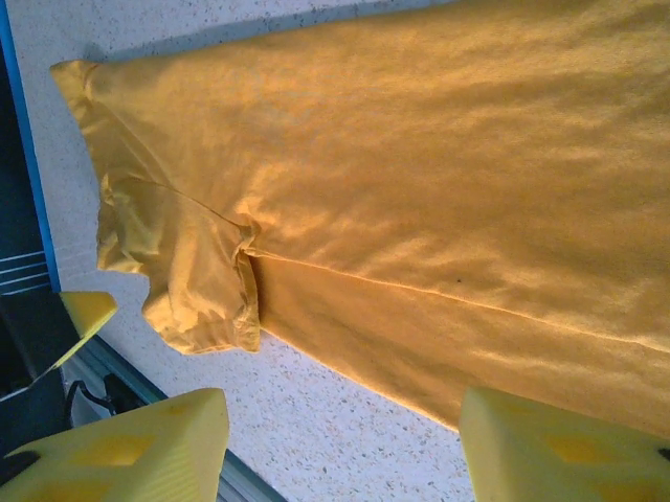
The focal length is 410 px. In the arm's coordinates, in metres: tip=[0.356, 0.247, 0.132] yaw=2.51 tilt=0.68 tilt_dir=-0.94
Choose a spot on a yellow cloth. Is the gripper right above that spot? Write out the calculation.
Yellow cloth: pixel (438, 182)
Where the gripper would land: (503, 275)
Gap right in the picture: about -0.032 m
Gap up in the picture: about 0.040 m
Picture right, in the arm's axes = (cos(yaw), sin(yaw)) = (cos(2.51), sin(2.51)) = (-0.807, 0.590)
Picture up, in the arm's axes = (-sin(yaw), cos(yaw)) = (-0.590, -0.807)
Move = gap right * picture right + gap up * picture up = -0.032 * (-0.807, 0.590) + 0.040 * (-0.590, -0.807) = (0.002, -0.051) m
Goal = tip + move = (0.356, 0.247) + (0.002, -0.051) = (0.358, 0.196) m
Distance to move = sqrt(0.002^2 + (-0.051)^2) = 0.051 m
Lined up (within 0.02 m)? 0.051 >= 0.02, so no
